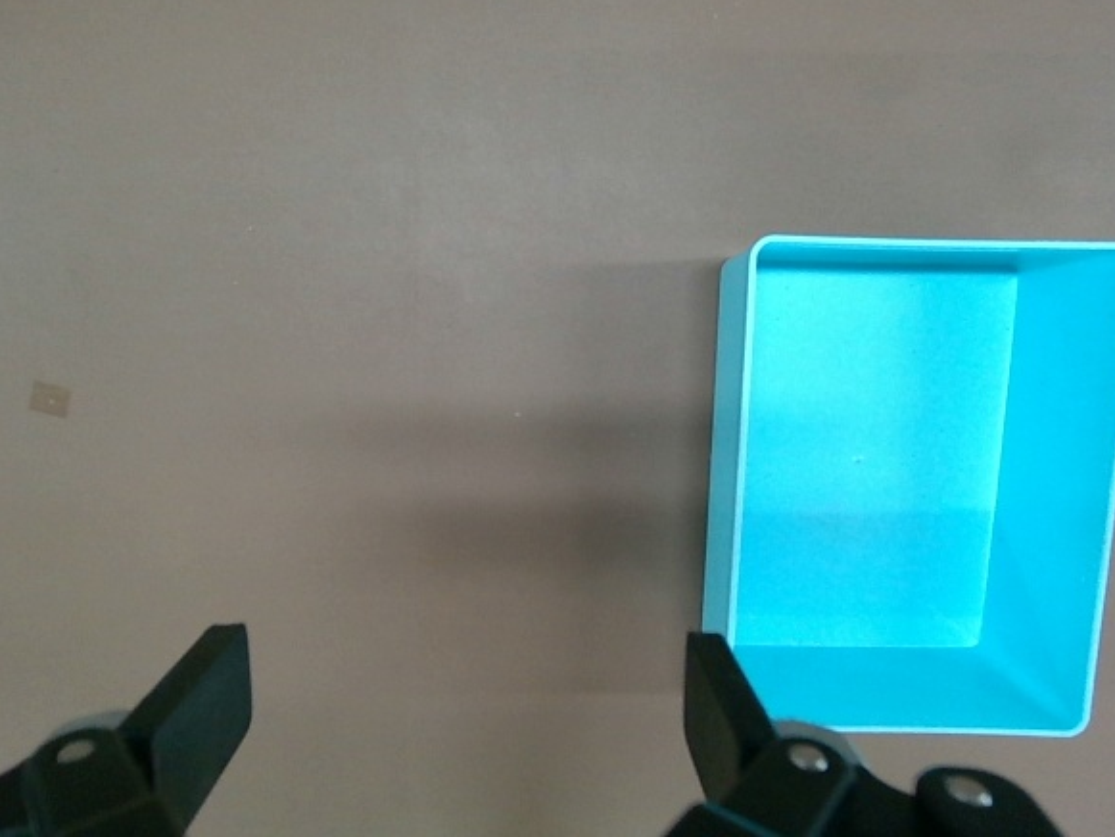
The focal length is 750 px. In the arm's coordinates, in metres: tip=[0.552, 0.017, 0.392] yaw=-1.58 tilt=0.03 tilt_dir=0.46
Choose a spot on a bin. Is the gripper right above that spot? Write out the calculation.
Bin: at (730, 473)
Where the gripper would land: (509, 409)
Gap right in the picture ≈ 0.146 m
Gap up in the picture ≈ -0.034 m
Picture right, in the arm's axes = (cos(yaw), sin(yaw)) = (cos(-1.58), sin(-1.58)) = (-0.009, -1.000)
Picture up, in the arm's axes = (-sin(yaw), cos(yaw)) = (1.000, -0.009)
Move = gap right · picture right + gap up · picture up = 0.146 · (-0.009, -1.000) + (-0.034) · (1.000, -0.009) = (-0.035, -0.146) m
New position = tip + move = (0.552, 0.017) + (-0.035, -0.146) = (0.517, -0.129) m
Distance to move = √((-0.035)² + (-0.146)²) = 0.150 m
Lined up (within 0.02 m)? 0.150 ≥ 0.02, so no
